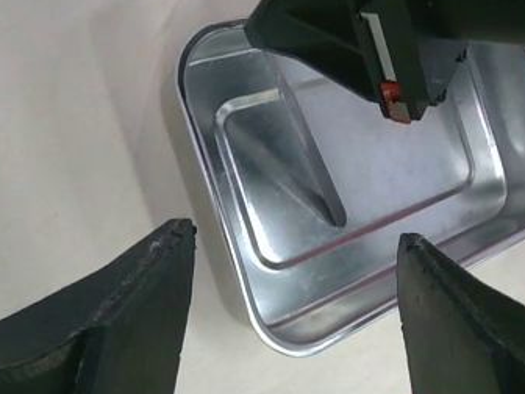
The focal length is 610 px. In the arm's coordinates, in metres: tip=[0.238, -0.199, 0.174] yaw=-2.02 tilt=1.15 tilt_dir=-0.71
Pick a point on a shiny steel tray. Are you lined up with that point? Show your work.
Shiny steel tray: pixel (471, 177)
Where the gripper would land if lowered straight down: (125, 262)
Gap right in the image ≈ 0.225 m
Gap up in the image ≈ 0.067 m
Image right, in the arm's axes = (cos(yaw), sin(yaw)) = (cos(-2.02), sin(-2.02)) = (-0.434, -0.901)
Image up, in the arm's axes = (-sin(yaw), cos(yaw)) = (0.901, -0.434)
Move = gap right * image right + gap up * image up = 0.225 * (-0.434, -0.901) + 0.067 * (0.901, -0.434) = (-0.037, -0.232) m
Goal = tip + move = (0.238, -0.199) + (-0.037, -0.232) = (0.201, -0.431) m
Length of the move = sqrt((-0.037)^2 + (-0.232)^2) = 0.235 m
Lined up (within 0.02 m)? 0.235 >= 0.02, so no
